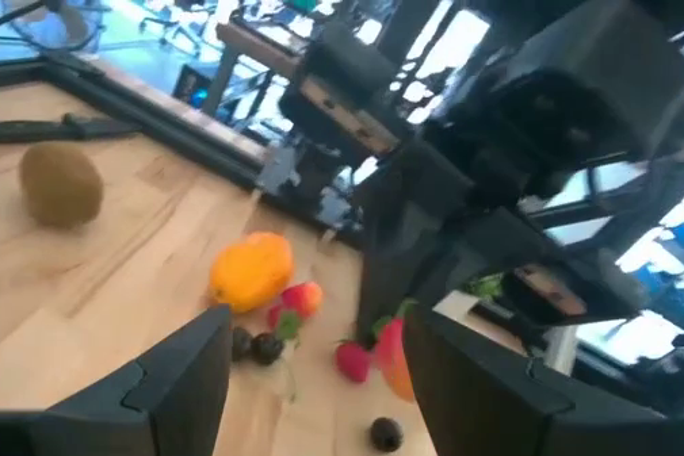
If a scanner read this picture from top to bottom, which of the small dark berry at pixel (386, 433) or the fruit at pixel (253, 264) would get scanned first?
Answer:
The fruit
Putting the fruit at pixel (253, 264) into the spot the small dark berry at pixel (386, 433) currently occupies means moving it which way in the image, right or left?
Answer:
Right
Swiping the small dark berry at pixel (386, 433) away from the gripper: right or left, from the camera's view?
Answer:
Right
